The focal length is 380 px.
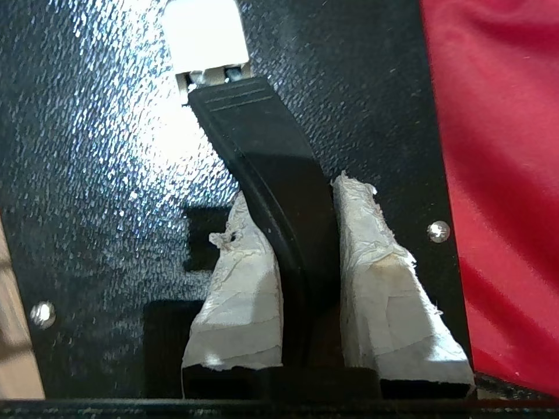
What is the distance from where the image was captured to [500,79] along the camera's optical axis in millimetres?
220

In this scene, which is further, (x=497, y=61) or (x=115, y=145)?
(x=497, y=61)

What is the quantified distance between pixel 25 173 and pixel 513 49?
0.808ft

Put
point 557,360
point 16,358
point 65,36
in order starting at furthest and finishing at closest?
point 16,358 → point 557,360 → point 65,36

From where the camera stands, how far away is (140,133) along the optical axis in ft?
0.373

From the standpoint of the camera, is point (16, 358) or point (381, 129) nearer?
point (381, 129)

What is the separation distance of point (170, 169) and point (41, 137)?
38mm

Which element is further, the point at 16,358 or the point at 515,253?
the point at 16,358

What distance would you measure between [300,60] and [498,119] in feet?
0.507

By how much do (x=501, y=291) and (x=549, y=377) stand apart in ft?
0.167

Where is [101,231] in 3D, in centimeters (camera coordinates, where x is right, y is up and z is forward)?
(-5.5, -0.7, 11.6)

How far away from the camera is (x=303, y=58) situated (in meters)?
0.124

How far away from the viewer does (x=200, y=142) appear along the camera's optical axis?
0.120 m

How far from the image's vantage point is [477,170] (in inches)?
9.11

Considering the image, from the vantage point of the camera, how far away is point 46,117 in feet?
0.356

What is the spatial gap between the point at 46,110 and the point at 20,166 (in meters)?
0.019

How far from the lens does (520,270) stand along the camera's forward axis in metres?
0.222

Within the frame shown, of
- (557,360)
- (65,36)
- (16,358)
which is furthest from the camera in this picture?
(16,358)

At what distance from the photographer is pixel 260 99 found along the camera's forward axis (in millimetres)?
112

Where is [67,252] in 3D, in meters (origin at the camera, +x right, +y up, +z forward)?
(-0.067, -0.014, 0.117)

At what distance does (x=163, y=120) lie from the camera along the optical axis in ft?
0.379

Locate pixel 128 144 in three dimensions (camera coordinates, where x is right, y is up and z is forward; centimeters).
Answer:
(-4.6, 2.0, 11.3)

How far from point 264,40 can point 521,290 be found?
0.204 metres
